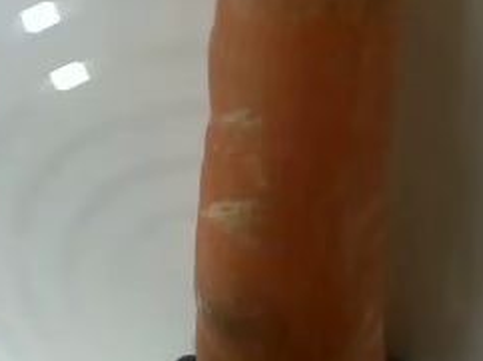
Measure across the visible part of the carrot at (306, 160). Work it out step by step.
Real span ≈ 1.9 cm
Endpoints: (207, 157), (386, 163)
Span in the image = √((386 − 207)² + (163 − 157)²) = 179 px
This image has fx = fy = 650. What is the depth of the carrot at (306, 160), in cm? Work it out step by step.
Distance = focal length × real span / span in the image = 650 × 1.9 / 179 = 6.9 cm
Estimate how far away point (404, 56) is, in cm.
6.9
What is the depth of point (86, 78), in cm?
7.2
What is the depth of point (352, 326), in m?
0.072
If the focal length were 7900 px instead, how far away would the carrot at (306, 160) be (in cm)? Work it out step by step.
Distance = focal length × real span / span in the image = 7900 × 1.9 / 179 = 83.9 cm
